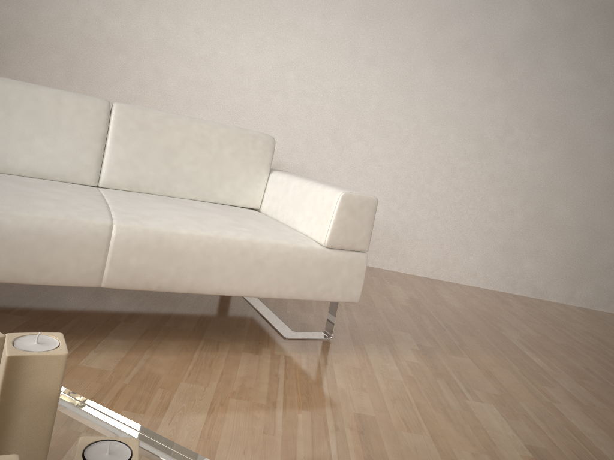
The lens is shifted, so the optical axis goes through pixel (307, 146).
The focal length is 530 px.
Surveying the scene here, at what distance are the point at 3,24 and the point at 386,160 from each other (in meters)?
2.79

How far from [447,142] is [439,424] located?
241 centimetres

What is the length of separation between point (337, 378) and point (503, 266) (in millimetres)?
2382

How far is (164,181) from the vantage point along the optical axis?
214 centimetres

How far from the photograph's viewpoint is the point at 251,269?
5.51 feet

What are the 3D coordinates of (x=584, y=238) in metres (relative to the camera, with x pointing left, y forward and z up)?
(-1.95, 3.69, -0.65)

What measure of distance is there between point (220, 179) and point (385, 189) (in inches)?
66.3

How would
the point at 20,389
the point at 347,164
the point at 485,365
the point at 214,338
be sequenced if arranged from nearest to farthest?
the point at 20,389 < the point at 214,338 < the point at 485,365 < the point at 347,164

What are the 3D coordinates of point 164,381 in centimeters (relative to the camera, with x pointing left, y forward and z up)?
(38, 142, -64)

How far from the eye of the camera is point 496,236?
12.0 ft

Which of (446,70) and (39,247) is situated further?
(446,70)

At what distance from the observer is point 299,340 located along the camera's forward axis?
6.34 feet

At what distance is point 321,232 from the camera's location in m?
1.83

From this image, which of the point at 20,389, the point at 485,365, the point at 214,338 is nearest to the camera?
the point at 20,389

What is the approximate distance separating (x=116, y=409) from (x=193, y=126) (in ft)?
4.05

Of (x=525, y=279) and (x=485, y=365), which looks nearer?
(x=485, y=365)

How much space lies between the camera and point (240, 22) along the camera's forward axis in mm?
3644

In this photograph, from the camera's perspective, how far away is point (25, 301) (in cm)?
179

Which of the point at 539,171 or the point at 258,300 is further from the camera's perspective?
the point at 539,171

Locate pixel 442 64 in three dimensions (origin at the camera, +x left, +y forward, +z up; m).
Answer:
(-0.95, 3.68, 0.57)

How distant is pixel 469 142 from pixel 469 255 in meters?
0.79

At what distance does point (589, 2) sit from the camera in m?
3.71

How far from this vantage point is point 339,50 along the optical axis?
144 inches
